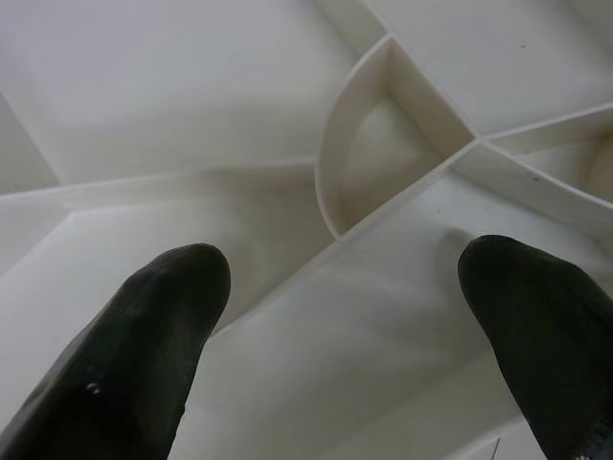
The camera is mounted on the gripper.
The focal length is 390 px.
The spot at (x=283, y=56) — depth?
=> 13.5 centimetres
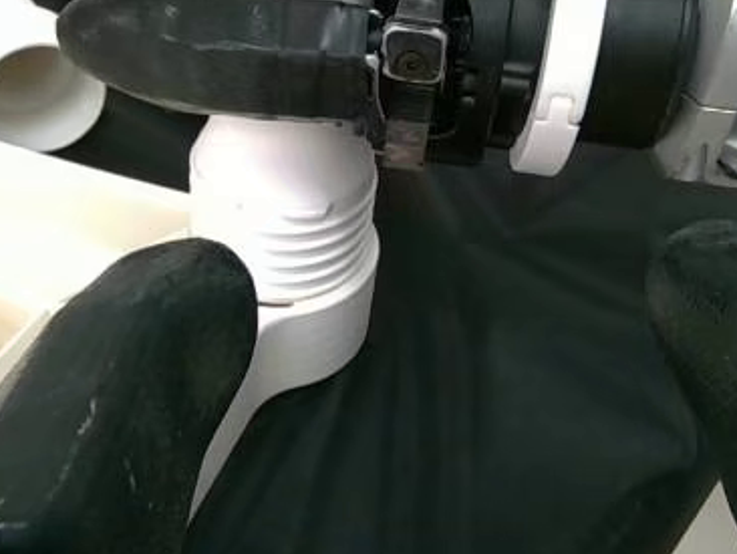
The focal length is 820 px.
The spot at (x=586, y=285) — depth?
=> 30.8 centimetres
